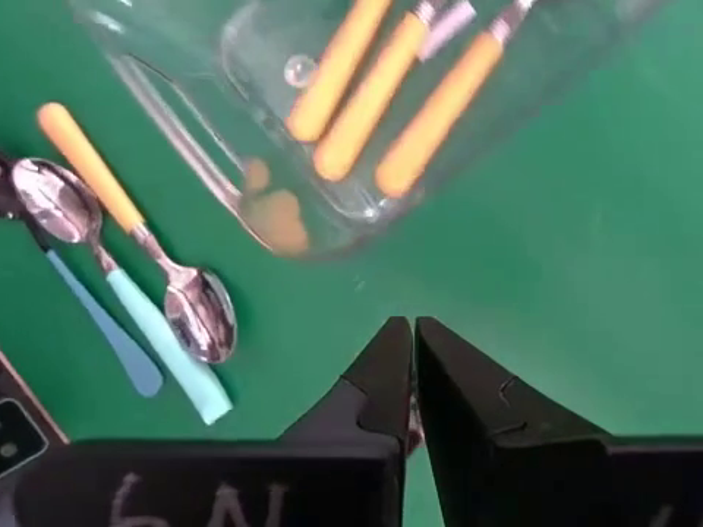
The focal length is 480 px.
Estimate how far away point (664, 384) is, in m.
0.257
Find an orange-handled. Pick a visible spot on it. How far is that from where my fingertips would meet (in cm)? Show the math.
Where the fingertips would meet: pixel (421, 341), depth: about 10.9 cm
Orange-handled: pixel (94, 161), depth: about 28.2 cm
Ahead = object depth - fingertip depth = 28.2 - 10.9 = 17.3 cm
Right of the fingertips: about -17.8 cm
Down from the fingertips: about -7.7 cm
Distance = sqrt(ahead^2 + right^2 + down^2) = sqrt(17.3^2 + (-17.8)^2 + (-7.7)^2) = 26.0 cm
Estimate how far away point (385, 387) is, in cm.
7.2
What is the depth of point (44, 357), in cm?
30.7
